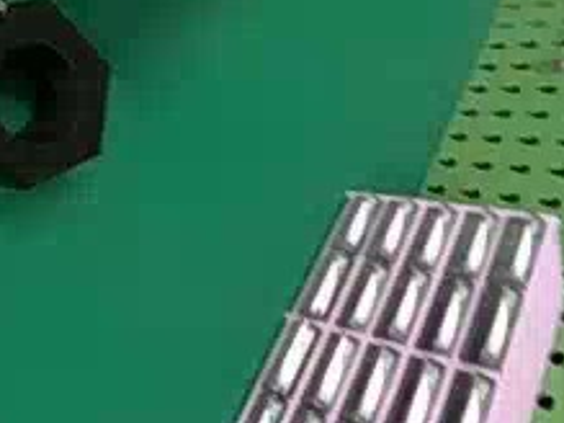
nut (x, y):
(68, 109)
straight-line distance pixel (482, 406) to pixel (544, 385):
6.9in.
